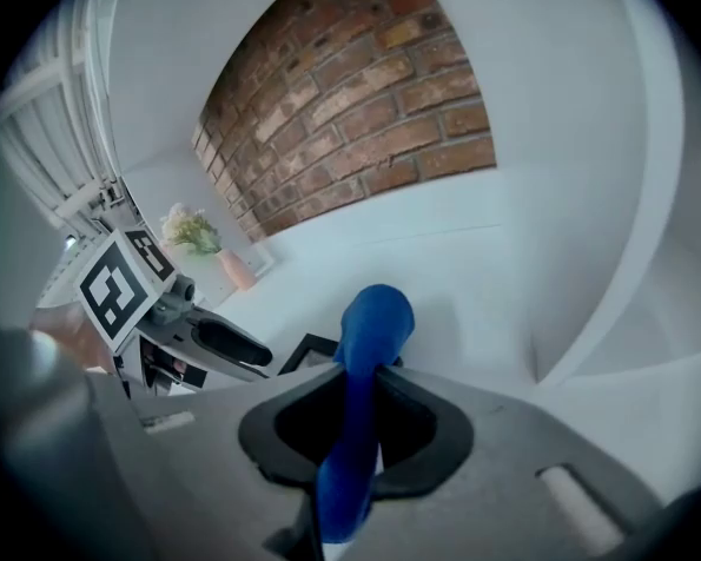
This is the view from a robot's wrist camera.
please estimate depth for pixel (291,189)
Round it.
0.44 meters or so.
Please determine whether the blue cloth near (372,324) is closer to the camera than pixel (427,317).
yes
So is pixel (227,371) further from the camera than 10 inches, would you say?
no
